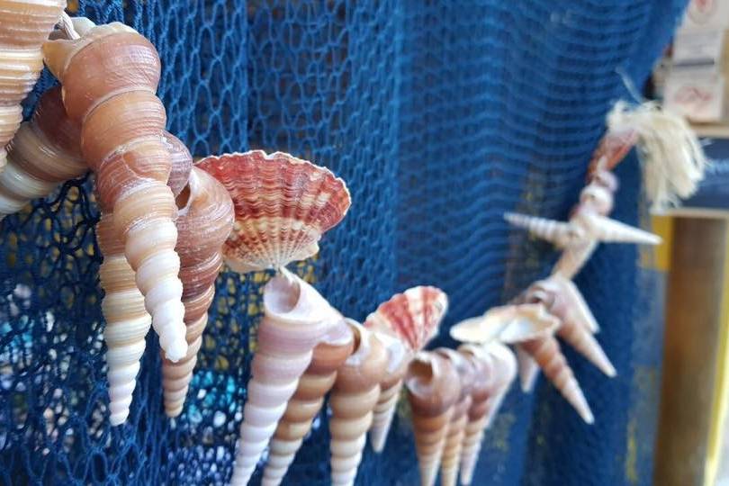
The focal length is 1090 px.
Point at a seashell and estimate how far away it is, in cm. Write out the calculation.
Pixel: (127, 157)
Opposite edges: (89, 22), (181, 357)
Apparent size = sqrt((181 - 89)^2 + (357 - 22)^2) = 347 px
Actual size: about 9.7 cm
Distance from the camera = focal length * actual size / apparent size = 1090 * 9.7 / 347 = 30.5 cm
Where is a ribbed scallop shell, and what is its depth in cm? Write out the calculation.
Pixel: (276, 206)
Opposite edges: (197, 163), (337, 222)
Apparent size = sqrt((337 - 197)^2 + (222 - 163)^2) = 152 px
Actual size: about 5.5 cm
Distance from the camera = focal length * actual size / apparent size = 1090 * 5.5 / 152 = 39.4 cm
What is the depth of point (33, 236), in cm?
36.3
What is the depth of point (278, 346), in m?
0.416
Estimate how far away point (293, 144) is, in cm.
49.3
